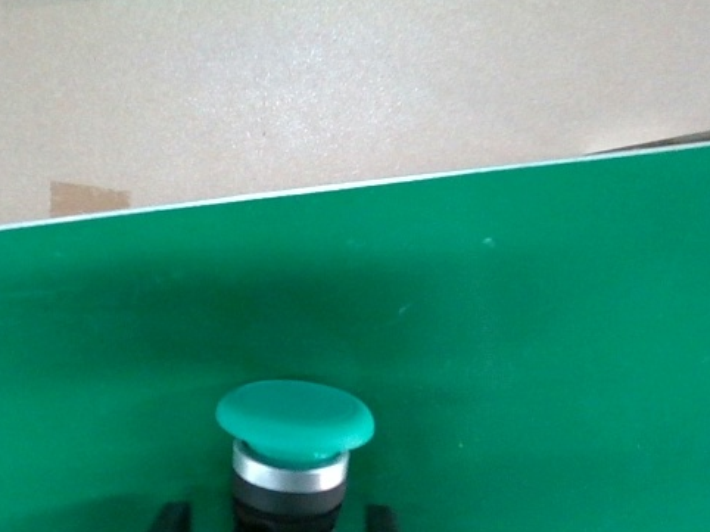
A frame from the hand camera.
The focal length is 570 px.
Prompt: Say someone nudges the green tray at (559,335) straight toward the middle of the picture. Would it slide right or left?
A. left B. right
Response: A

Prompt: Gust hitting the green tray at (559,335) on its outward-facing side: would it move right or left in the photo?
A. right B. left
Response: B

